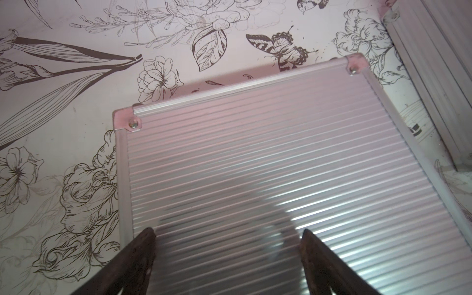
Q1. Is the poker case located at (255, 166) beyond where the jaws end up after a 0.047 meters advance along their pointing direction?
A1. no

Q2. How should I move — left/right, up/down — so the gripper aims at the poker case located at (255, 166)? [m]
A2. 0.019 to the right, 0.022 up

